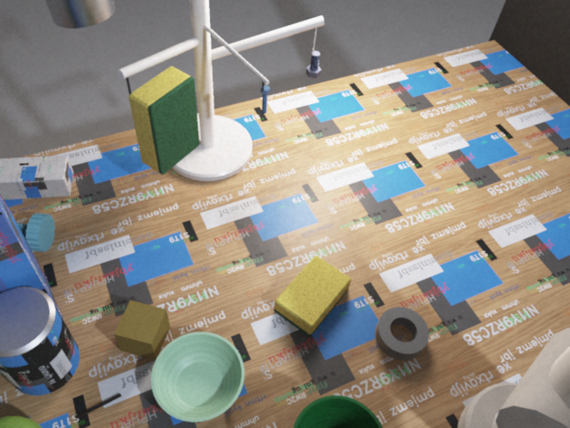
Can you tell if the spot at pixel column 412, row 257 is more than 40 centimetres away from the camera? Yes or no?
Yes
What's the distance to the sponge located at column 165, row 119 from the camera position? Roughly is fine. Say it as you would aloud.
Sixty-two centimetres
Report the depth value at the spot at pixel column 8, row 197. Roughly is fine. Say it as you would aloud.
Seventy-three centimetres
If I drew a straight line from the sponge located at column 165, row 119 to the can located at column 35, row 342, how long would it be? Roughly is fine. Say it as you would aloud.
Twenty-eight centimetres
